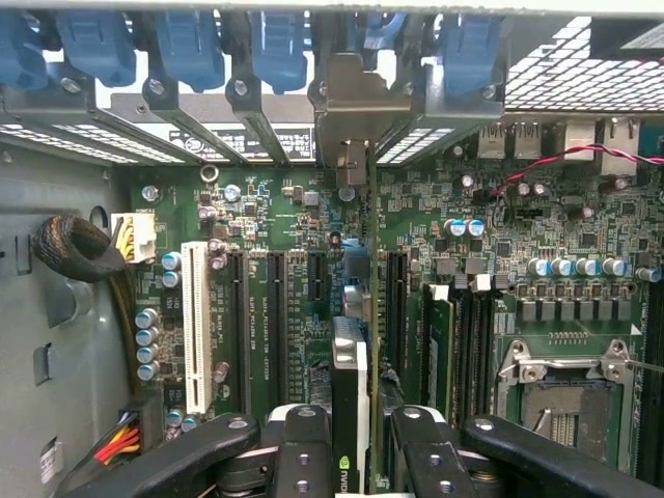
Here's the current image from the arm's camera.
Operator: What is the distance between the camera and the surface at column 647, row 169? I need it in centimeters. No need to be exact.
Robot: 21
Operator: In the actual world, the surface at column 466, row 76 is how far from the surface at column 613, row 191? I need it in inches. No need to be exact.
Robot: 6
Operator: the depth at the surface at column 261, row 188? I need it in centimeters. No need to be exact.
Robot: 21
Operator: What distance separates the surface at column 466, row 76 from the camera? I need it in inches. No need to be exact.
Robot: 4
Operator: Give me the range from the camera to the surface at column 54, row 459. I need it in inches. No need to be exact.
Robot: 6
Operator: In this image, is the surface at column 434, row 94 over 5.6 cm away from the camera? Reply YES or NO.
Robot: YES.
